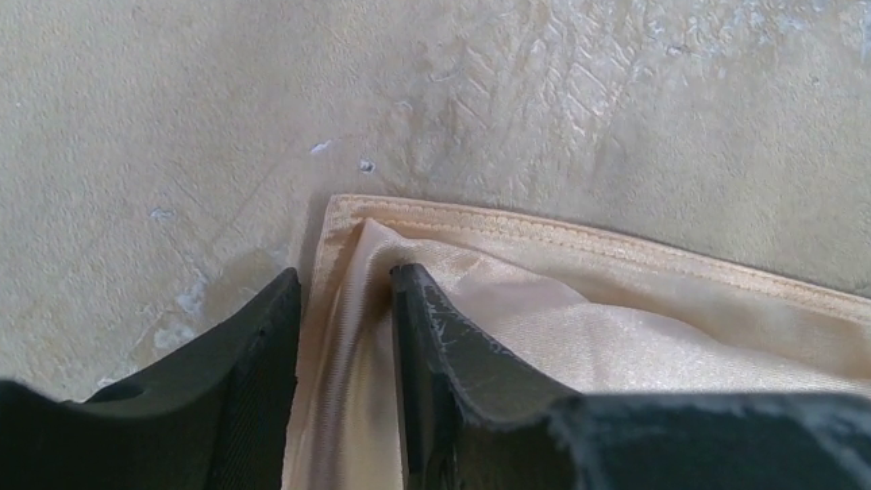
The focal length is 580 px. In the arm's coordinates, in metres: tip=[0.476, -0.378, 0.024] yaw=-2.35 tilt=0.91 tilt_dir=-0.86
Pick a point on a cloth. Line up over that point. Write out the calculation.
Cloth: pixel (632, 316)
Where the gripper would land: (354, 277)
Offset right in the image ≈ 0.078 m
Offset up in the image ≈ -0.013 m
Image right, in the arm's axes = (cos(yaw), sin(yaw)) = (cos(-2.35), sin(-2.35)) = (-0.703, -0.711)
Image up, in the arm's axes = (-sin(yaw), cos(yaw)) = (0.711, -0.703)
Move = offset right × image right + offset up × image up = 0.078 × (-0.703, -0.711) + (-0.013) × (0.711, -0.703) = (-0.064, -0.046) m
New position = tip + move = (0.476, -0.378) + (-0.064, -0.046) = (0.412, -0.424) m
Length of the move = √((-0.064)² + (-0.046)²) = 0.079 m
Lined up already (within 0.02 m)? 0.079 ≥ 0.02, so no
